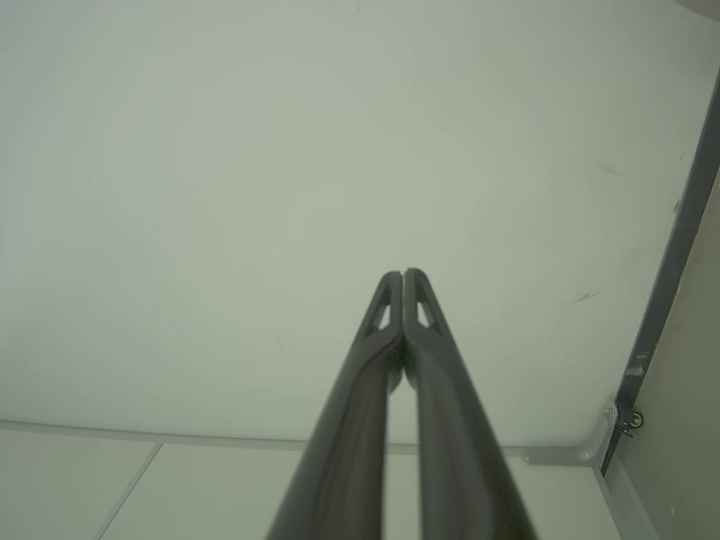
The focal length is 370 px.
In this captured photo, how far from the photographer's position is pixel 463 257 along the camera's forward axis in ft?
2.589

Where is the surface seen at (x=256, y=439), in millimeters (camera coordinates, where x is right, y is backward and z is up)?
(-312, -1097, -508)

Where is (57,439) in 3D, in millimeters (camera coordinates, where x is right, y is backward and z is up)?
(-909, -1108, -508)

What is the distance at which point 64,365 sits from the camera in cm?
105.3

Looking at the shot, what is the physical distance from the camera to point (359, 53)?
64.3 centimetres

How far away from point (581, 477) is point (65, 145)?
144.5 cm

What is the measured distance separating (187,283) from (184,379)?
1.029 feet

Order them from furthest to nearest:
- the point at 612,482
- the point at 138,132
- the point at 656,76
1. the point at 612,482
2. the point at 138,132
3. the point at 656,76

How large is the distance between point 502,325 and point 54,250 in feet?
3.439

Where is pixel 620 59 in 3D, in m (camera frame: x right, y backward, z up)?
(0.429, -0.595, 0.348)

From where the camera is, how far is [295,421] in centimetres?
104.9

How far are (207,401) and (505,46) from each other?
109.3 cm

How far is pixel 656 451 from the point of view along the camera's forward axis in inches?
31.14

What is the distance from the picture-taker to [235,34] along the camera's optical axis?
65.0 centimetres

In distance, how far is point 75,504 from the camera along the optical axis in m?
0.917

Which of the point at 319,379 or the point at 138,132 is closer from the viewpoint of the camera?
the point at 138,132

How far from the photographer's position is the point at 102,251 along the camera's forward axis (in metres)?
0.866

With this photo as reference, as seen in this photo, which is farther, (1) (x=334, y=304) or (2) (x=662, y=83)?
(1) (x=334, y=304)

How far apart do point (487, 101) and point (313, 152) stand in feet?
1.063

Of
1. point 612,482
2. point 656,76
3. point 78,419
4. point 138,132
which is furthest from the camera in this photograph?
point 78,419

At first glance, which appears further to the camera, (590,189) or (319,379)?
(319,379)

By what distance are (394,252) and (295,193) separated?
0.235 m

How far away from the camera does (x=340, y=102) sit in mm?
681
